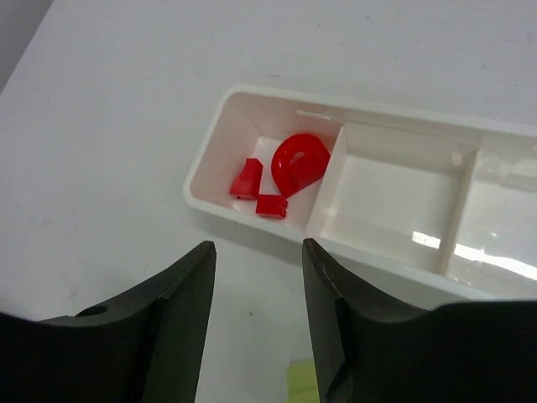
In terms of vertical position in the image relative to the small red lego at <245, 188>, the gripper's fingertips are further down.
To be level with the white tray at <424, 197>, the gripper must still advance 7.4 centimetres.
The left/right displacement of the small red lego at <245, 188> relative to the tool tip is 1.4 centimetres left.
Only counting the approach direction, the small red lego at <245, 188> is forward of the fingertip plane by 10.0 centimetres.
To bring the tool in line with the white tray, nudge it right.
